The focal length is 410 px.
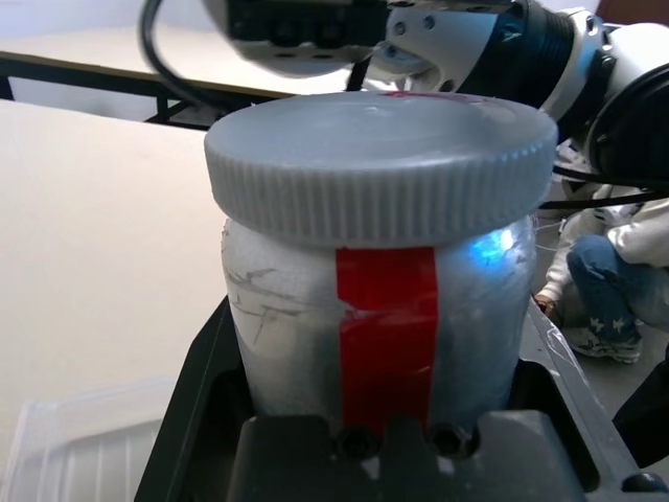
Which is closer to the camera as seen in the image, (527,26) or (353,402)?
(353,402)

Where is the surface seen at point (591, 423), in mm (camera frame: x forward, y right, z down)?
(68, 42, 28)

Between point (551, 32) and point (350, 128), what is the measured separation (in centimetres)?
19.9

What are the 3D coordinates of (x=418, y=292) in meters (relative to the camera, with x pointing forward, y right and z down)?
(0.066, 0.013, 0.006)

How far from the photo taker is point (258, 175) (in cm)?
6.1

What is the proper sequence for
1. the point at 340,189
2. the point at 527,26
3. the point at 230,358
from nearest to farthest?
the point at 340,189, the point at 230,358, the point at 527,26

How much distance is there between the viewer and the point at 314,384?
73mm

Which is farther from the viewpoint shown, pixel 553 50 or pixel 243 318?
pixel 553 50

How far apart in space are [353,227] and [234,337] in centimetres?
4.4

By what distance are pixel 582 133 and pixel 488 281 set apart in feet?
0.71

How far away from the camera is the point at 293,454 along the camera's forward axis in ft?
0.20

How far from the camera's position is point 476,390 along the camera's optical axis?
76 mm

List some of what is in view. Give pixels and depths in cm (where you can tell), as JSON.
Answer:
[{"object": "box", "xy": [73, 445]}, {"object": "bottle", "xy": [315, 314], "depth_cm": 6.9}]

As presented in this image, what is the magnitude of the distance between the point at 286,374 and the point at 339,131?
0.04 m

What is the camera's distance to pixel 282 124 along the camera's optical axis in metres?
0.08

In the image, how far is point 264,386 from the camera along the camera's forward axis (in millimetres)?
79

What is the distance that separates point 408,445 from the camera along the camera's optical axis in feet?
0.20

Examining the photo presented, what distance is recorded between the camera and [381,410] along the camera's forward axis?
7.4cm
